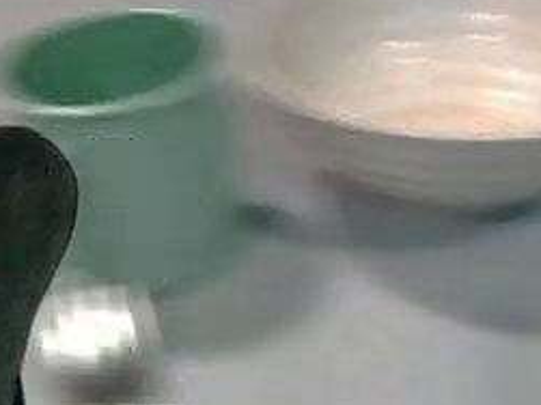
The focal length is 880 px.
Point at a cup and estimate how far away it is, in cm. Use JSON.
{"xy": [149, 115], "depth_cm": 28.0}
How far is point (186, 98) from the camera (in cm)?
28.5
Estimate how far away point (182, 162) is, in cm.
29.4
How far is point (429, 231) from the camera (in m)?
0.345
